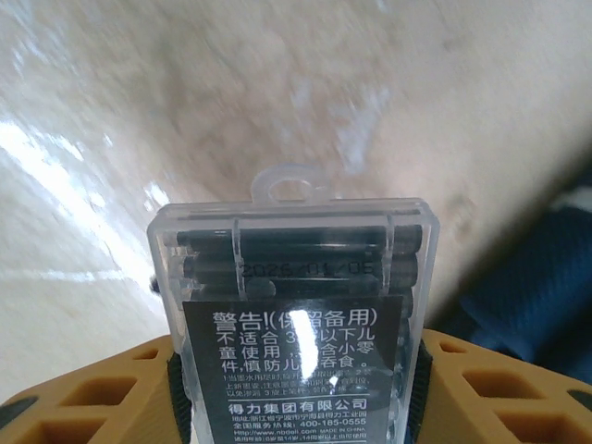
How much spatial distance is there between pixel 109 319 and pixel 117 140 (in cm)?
7.7

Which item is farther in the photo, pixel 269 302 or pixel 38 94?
pixel 38 94

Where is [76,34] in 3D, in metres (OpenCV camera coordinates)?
(-0.061, -0.052, 0.100)

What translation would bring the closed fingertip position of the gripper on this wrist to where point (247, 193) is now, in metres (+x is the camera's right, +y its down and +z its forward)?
(-0.018, -0.044, 0.046)

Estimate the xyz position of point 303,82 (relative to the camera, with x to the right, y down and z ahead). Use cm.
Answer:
(0.4, -4.8, 12.5)

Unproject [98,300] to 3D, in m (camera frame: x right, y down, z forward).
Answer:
(-0.077, 0.032, 0.142)

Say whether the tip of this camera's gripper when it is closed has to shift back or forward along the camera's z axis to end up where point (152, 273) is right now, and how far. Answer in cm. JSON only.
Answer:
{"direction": "forward", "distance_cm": 4.9}

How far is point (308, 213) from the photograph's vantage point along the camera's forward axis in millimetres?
71

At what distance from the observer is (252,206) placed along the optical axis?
0.07 m

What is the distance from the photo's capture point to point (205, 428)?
0.09 metres

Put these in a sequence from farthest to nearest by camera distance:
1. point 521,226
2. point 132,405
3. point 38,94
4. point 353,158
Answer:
point 521,226
point 353,158
point 38,94
point 132,405

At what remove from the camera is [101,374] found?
72 mm

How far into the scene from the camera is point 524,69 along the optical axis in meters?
0.15

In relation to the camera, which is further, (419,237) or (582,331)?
(582,331)

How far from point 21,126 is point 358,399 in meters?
0.12

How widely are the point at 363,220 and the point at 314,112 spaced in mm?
74

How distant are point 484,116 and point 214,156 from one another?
0.12 metres

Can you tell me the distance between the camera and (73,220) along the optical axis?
0.12m

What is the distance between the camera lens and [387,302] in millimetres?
74

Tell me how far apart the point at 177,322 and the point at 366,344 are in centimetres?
4.1

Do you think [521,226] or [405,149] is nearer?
[405,149]

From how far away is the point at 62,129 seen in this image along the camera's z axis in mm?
110

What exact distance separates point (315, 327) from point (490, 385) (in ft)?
0.12

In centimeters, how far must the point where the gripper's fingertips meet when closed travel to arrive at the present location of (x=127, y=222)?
7.8

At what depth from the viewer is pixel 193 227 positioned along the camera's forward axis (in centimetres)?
7.0

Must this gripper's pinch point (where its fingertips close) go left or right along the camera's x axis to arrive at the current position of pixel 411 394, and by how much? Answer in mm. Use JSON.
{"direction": "right", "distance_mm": 27}

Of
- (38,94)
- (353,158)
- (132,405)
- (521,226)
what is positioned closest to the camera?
(132,405)
